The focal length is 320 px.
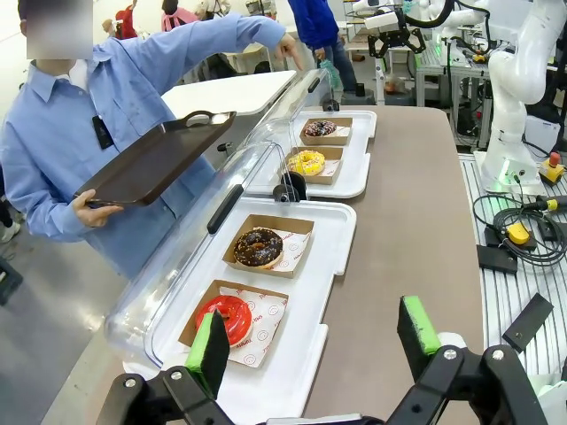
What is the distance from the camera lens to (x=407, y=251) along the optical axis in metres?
0.561

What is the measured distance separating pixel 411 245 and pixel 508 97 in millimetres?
587

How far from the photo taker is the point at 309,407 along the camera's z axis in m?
0.384

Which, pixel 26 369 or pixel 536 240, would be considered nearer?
pixel 536 240

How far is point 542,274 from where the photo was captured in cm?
59.0

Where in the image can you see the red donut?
[227, 316]

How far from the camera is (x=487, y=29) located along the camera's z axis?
5.064ft

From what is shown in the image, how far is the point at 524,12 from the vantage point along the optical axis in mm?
1343

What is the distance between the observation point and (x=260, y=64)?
3.842m

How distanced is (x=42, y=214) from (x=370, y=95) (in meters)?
2.453

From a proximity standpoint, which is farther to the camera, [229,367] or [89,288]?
[89,288]

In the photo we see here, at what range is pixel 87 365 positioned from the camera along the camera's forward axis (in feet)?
4.564

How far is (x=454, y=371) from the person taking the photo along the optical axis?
78 millimetres

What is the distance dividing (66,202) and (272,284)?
1.599ft

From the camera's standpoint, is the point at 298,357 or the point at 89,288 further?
the point at 89,288

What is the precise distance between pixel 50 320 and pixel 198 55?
2.027 m

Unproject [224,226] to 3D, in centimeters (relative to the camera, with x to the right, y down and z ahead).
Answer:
(-12.4, 1.9, 67.7)

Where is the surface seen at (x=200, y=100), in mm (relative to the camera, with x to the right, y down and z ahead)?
(-404, -575, 1477)
